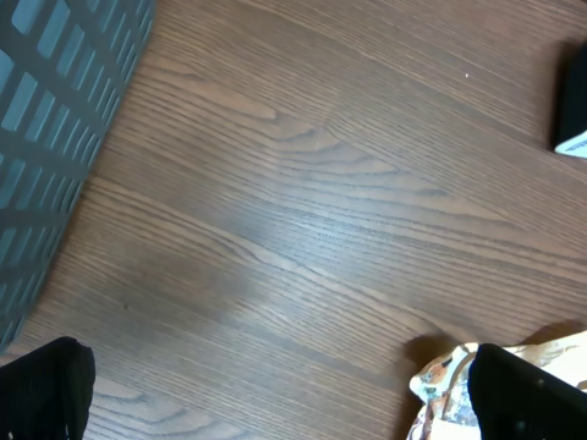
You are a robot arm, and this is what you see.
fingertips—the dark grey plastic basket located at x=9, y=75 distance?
about 15.9cm
